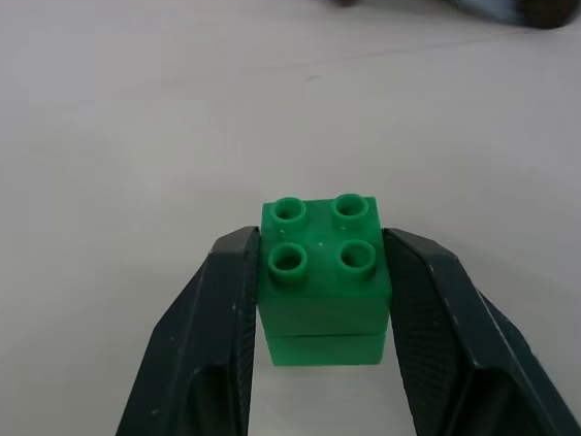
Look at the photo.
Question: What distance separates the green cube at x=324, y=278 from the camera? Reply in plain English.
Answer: Close to 0.092 m.

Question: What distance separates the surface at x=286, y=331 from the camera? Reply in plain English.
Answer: It's 0.100 m away.

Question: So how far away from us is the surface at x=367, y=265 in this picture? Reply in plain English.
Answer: That's 0.088 m.

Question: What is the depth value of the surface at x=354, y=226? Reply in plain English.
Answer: The camera is 0.098 m from the surface at x=354, y=226.

